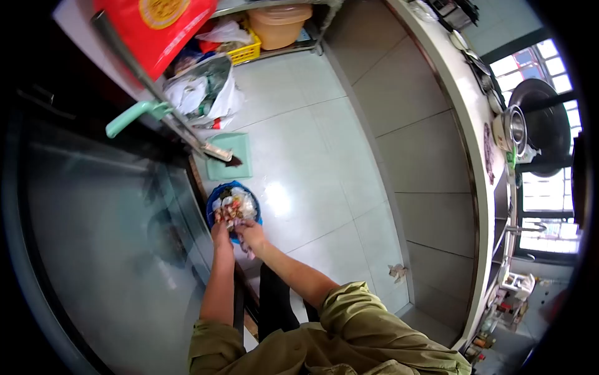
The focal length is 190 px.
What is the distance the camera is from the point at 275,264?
38.3 cm

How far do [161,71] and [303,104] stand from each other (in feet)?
2.756

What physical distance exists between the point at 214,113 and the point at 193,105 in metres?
0.140

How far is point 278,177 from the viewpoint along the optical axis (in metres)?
1.106

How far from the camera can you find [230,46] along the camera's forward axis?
86.0cm

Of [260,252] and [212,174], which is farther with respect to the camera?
[212,174]

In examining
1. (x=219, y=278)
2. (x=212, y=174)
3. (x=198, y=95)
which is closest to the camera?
(x=219, y=278)

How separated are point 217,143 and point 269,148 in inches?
11.74

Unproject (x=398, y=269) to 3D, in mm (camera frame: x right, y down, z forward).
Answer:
(829, 699, 1241)

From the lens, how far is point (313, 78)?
3.708ft

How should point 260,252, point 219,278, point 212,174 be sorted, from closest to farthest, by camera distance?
point 219,278 < point 260,252 < point 212,174

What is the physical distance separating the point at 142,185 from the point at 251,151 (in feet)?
2.056

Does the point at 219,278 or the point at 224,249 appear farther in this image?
the point at 224,249

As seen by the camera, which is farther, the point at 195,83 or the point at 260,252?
the point at 195,83

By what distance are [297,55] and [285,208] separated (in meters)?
1.023

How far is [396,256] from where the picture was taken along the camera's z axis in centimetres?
125.3

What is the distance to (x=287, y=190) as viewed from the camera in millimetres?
1111

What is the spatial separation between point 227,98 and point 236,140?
0.251 metres

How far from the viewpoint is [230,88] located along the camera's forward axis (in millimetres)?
860

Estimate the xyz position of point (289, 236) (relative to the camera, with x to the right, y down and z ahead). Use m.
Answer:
(-0.021, 0.340, 1.144)

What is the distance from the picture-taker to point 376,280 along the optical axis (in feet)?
4.098

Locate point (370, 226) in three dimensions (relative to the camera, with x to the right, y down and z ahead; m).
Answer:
(0.525, 0.313, 1.206)

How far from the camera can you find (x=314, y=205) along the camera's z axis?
3.751 ft
